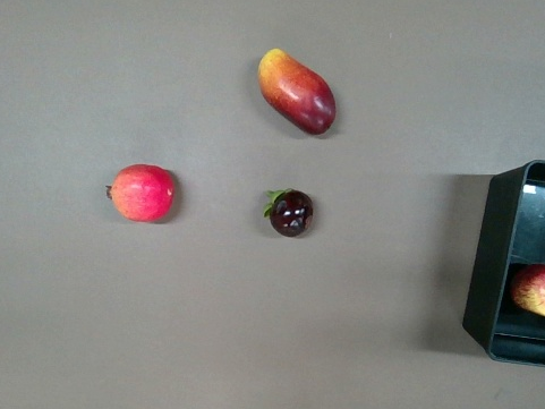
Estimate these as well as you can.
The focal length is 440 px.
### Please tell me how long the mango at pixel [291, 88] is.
11.6 centimetres.

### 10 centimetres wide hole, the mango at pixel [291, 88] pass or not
Yep.

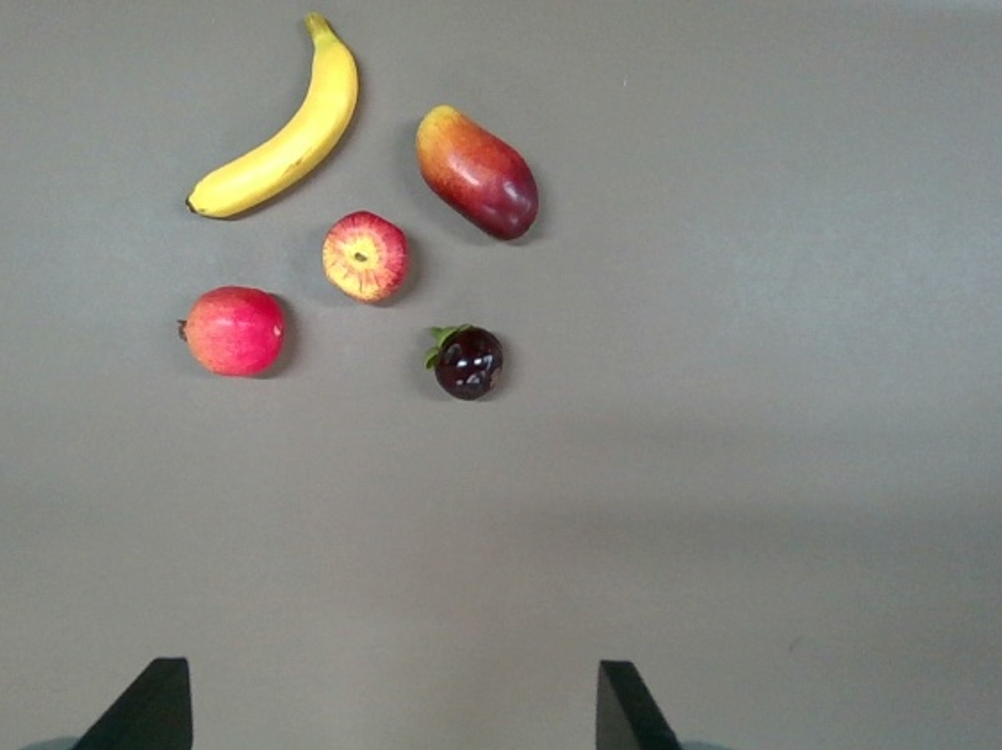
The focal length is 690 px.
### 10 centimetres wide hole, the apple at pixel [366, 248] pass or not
Yep.

